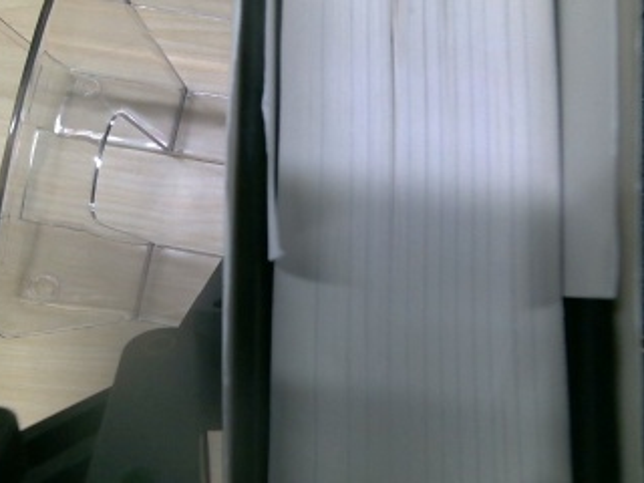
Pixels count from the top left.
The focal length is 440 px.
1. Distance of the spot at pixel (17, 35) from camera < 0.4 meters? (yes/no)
Yes
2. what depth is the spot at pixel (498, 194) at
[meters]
0.068
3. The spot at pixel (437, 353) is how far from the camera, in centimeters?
6.7
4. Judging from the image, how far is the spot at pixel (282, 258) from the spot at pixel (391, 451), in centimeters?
3.4
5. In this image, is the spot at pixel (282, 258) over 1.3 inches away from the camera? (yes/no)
Yes
